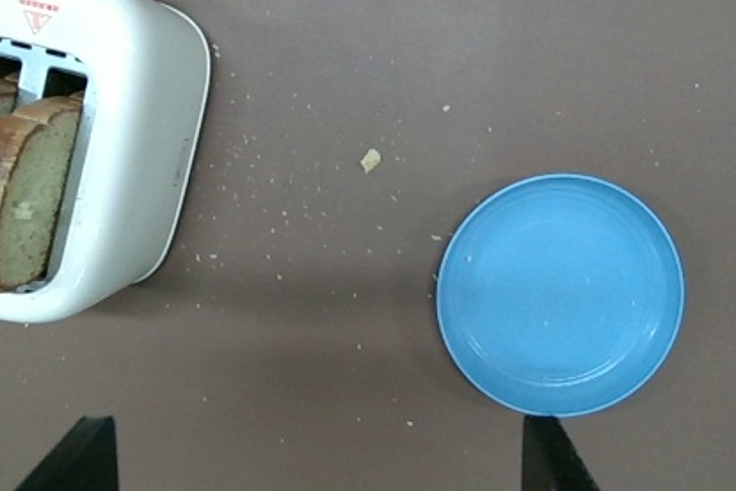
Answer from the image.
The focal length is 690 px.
gripper-frame vertical shift to the toaster (cm): up: 12.7
the blue plate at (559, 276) distance from fingertips (cm): 43.8
forward gripper travel left to the toaster (cm): 25.6
the toaster lateral position vs fingertips (cm): left: 17.6
